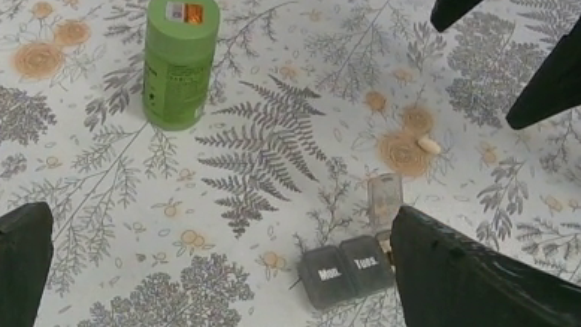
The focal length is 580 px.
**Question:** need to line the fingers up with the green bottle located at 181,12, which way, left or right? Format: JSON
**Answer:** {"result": "left"}

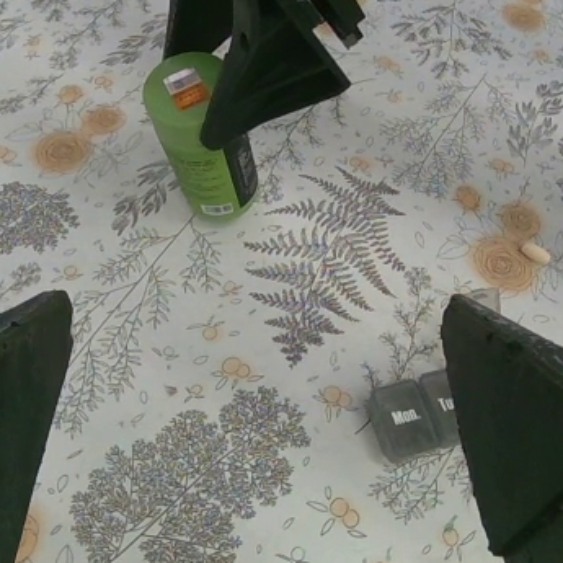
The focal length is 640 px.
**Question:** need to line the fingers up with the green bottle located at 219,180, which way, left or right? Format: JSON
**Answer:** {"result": "left"}

